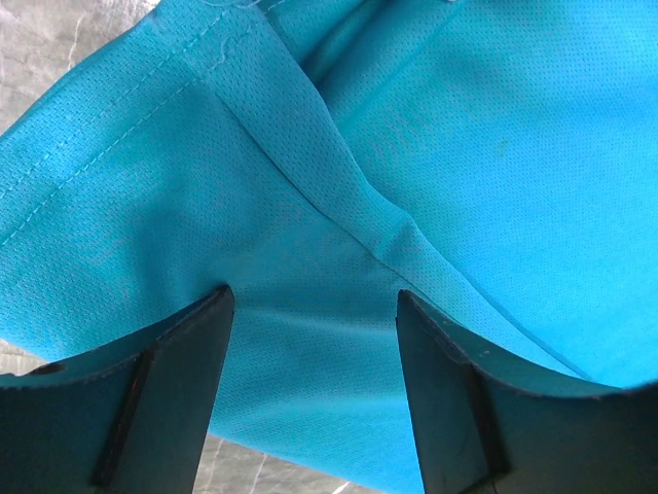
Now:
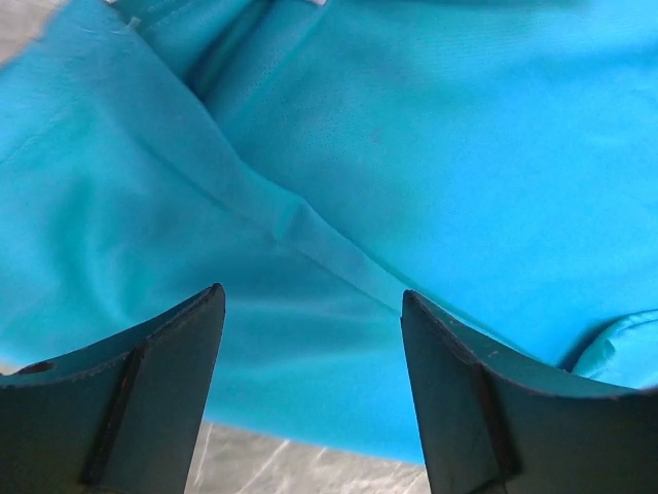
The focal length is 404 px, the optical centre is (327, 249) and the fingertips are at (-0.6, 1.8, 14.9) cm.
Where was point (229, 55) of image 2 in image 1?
[346, 49]
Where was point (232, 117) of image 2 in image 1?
[342, 121]
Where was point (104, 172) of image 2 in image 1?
[204, 170]
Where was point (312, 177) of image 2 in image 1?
[420, 192]
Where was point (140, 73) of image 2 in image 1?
[260, 58]
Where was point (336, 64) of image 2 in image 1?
[453, 71]
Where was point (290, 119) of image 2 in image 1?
[403, 127]
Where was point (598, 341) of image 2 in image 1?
out of view
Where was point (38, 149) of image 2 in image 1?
[137, 140]
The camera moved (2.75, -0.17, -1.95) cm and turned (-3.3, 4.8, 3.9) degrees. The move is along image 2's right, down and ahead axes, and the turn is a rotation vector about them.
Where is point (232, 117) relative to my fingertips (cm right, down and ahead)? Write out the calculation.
Same point in image 1: (342, 121)
Lens distortion: small
Corrected for the turn = (342, 121) rotated by (3.3, -4.8, -3.9) degrees = (298, 95)
Shift in x = 298 − 232 = 66 px
Pixels from centre = 298 − 327 = -29 px
Depth = (focal length × move right − pixels from centre × move ahead) / shift = (404 × 2.75 − (-29) × (-1.95)) / 66 = (1111 − 56.55) / 66 = 1054.45 / 66 = 16.0 cm
Right of the camera = (x − centre x) × depth / focal length = (232 − 327) × 16.0 / 404 = -3.8 cm
Down from the camera = (y − centre y) × depth / focal length = (117 − 249) × 16.0 / 404 = -5.2 cm
From the fingertips = (right, down, depth) − fingertips = (-3.8, -5.2, 16.0) − (-0.6, 1.8, 14.9) = (-3.2, -7.0, 1.1) cm
Between the fingers? no
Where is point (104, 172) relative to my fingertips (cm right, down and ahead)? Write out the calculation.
Same point in image 1: (204, 170)
Lens distortion: small
Corrected for the turn = (204, 170) rotated by (3.3, -4.8, -3.9) degrees = (158, 153)
Shift in x = 158 − 104 = 54 px
Pixels from centre = 158 − 327 = -169 px
Depth = (focal length × move right − pixels from centre × move ahead) / shift = (404 × 2.75 − (-169) × (-1.95)) / 54 = (1111 − 329.55) / 54 = 781.45 / 54 = 14.5 cm
Right of the camera ≈ -8.2 cm
Down from the camera ≈ -2.8 cm
From the fingertips = (right, down, depth) − fingertips = (-8.2, -2.8, 14.5) − (-0.6, 1.8, 14.9) = (-7.6, -4.6, -0.4) cm
Between the fingers? no
